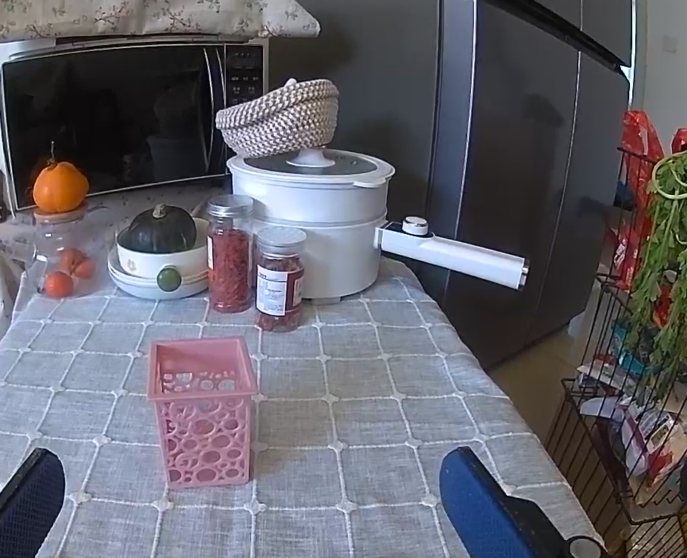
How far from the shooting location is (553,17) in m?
0.754

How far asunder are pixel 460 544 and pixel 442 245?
0.387 m

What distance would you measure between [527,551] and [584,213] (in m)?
1.224

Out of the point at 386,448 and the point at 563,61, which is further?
the point at 563,61

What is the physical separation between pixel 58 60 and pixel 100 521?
0.639m

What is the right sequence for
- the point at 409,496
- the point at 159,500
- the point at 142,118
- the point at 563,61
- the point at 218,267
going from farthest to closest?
the point at 563,61
the point at 142,118
the point at 218,267
the point at 409,496
the point at 159,500

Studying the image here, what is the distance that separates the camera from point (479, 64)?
0.651 metres

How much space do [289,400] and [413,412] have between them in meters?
0.128

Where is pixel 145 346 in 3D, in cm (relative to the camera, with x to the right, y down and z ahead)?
(-23.3, 7.9, 50.5)

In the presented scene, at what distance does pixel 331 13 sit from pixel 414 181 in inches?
16.17

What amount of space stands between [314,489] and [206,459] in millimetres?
93

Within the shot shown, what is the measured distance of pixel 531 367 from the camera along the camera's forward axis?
1.127m

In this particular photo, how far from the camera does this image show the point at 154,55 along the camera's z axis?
0.640m

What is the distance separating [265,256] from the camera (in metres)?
0.533

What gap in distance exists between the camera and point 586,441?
1.955 feet

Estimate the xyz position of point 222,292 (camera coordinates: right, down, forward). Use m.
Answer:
(-0.158, 0.017, 0.590)

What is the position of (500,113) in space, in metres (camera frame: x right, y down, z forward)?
(0.275, -0.281, 0.722)

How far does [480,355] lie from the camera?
3.239ft

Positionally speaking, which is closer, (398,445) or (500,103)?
(398,445)

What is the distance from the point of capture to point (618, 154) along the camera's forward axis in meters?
1.157

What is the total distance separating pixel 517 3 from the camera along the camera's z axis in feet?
2.250

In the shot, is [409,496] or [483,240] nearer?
[409,496]

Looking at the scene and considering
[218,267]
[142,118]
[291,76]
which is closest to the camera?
[218,267]
